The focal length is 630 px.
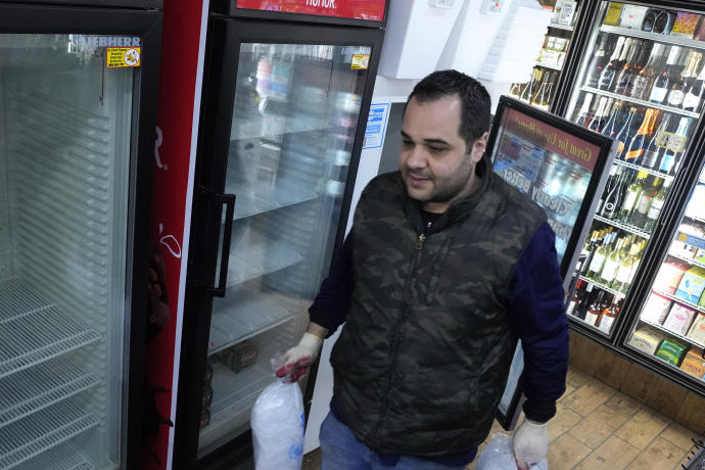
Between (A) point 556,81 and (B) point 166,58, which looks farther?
(A) point 556,81

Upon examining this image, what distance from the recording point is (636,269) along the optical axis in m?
4.08

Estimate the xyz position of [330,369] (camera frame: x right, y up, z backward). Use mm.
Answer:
(-100, -608, -2787)

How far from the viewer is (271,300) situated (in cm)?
267

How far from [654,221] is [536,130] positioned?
190cm

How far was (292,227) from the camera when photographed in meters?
2.60

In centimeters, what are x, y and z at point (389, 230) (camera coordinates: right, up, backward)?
(10, 1, -175)

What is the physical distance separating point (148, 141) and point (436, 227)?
0.79 m

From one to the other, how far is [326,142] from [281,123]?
0.23m

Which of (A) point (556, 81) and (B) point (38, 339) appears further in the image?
(A) point (556, 81)

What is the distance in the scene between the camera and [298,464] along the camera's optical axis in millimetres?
2041

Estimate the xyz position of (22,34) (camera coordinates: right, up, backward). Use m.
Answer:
(-0.69, 0.42, -1.32)

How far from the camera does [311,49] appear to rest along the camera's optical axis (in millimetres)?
2185

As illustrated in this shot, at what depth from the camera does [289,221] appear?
2596 mm

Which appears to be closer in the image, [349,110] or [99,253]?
[99,253]

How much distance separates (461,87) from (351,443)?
1.12 meters

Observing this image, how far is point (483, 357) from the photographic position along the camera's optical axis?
177cm

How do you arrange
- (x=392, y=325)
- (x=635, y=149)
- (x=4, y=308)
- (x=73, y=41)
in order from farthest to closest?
(x=635, y=149), (x=4, y=308), (x=392, y=325), (x=73, y=41)

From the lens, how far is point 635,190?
4391 mm

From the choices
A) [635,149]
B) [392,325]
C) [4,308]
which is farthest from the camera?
[635,149]

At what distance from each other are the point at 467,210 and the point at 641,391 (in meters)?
3.01

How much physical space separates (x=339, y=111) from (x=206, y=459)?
1.41m

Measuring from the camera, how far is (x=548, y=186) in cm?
288
